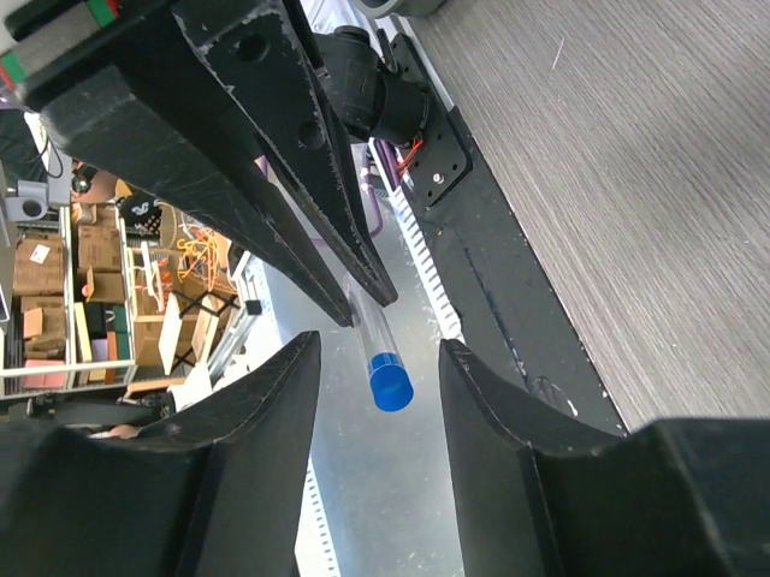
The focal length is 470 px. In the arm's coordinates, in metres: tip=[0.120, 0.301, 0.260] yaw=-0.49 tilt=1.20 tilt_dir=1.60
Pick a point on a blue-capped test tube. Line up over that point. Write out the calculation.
Blue-capped test tube: at (389, 381)
Spot straight below the gripper: (391, 344)
Offset right in the picture ≈ 0.006 m
Offset up in the picture ≈ -0.011 m
Picture right, in the arm's axes = (cos(yaw), sin(yaw)) = (cos(-0.49), sin(-0.49)) = (0.882, -0.471)
Picture up, in the arm's axes = (-sin(yaw), cos(yaw)) = (0.471, 0.882)
Move = offset right · picture right + offset up · picture up = 0.006 · (0.882, -0.471) + (-0.011) · (0.471, 0.882) = (0.000, -0.013) m
New position = tip + move = (0.120, 0.301) + (0.000, -0.013) = (0.120, 0.288) m
Length of the move = √(0.000² + (-0.013)²) = 0.013 m
Lined up before moving (within 0.02 m)? 0.013 < 0.02, so yes
